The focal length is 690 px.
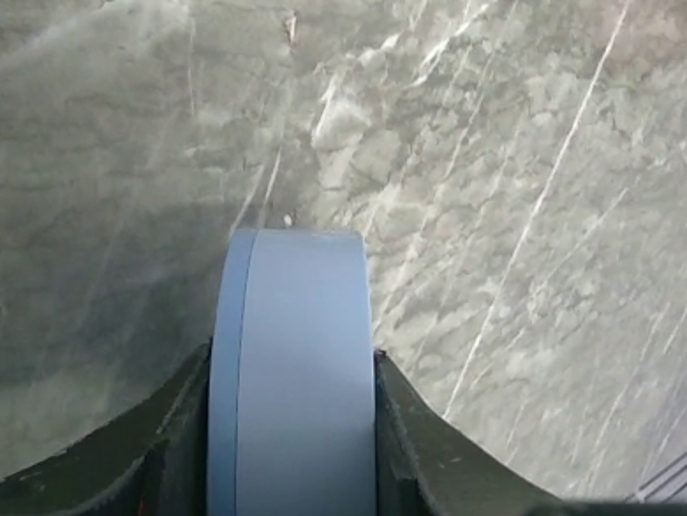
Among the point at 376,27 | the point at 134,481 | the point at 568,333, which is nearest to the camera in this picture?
the point at 134,481

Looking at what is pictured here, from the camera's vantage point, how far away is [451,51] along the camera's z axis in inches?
9.68

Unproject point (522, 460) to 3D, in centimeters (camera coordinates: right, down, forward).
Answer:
(10.3, 11.7, 39.6)

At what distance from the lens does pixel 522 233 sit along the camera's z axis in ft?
1.043

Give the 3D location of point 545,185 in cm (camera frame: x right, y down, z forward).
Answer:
(9.3, -3.3, 32.1)

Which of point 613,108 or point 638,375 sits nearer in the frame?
point 613,108

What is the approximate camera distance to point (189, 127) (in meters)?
0.180

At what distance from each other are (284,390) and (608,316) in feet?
1.159

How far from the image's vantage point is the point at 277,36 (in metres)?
0.191

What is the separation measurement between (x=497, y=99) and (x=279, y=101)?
0.111 metres

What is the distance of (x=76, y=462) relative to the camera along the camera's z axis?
0.083 m

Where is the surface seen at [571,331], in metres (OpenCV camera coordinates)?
(0.129, 0.042, 0.392)

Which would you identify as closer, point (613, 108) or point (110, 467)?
point (110, 467)

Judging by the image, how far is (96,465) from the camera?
8.2cm

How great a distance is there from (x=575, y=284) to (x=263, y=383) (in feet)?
0.963

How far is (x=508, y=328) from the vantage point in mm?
336

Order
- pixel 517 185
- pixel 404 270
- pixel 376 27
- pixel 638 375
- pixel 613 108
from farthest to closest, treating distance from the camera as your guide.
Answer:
pixel 638 375 → pixel 613 108 → pixel 517 185 → pixel 404 270 → pixel 376 27

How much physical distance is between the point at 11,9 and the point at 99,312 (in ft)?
0.243

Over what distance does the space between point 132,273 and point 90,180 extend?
0.028 m

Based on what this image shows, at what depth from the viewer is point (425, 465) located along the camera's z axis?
8.4 centimetres

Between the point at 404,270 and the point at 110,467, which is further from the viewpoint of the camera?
the point at 404,270

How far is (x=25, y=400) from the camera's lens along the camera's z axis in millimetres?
168
